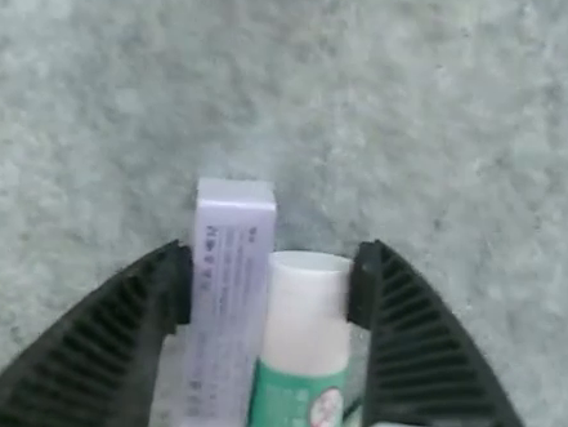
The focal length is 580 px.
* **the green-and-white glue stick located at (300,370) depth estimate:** 0.122 m
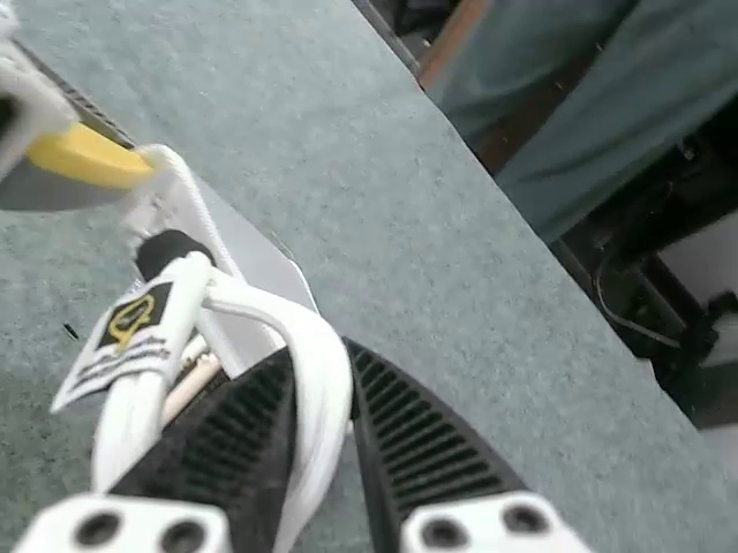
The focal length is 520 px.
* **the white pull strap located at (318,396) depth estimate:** 0.117 m
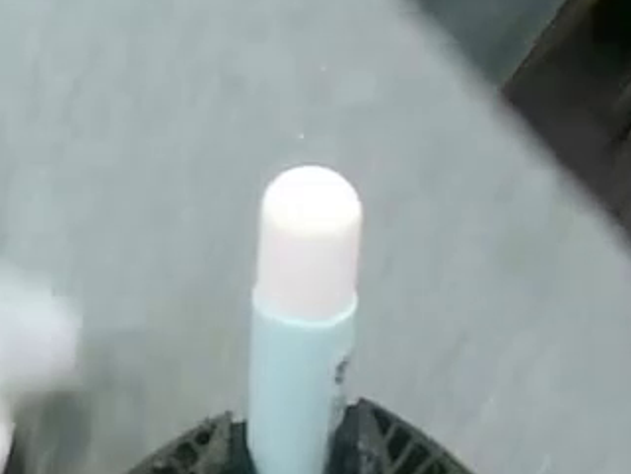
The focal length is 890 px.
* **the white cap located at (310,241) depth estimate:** 0.114 m
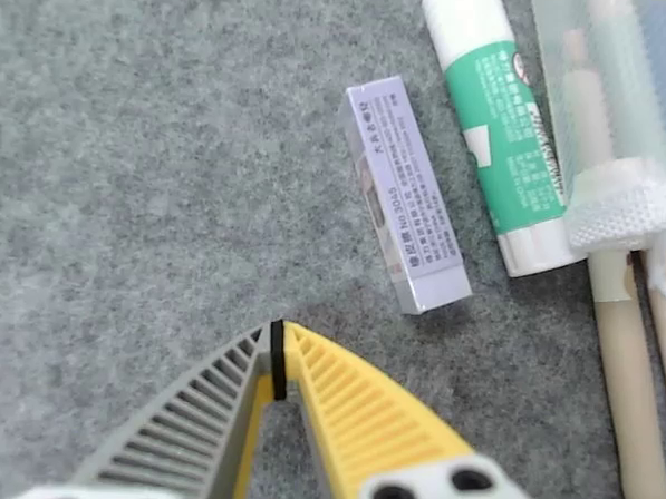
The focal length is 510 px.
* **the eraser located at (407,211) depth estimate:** 0.125 m
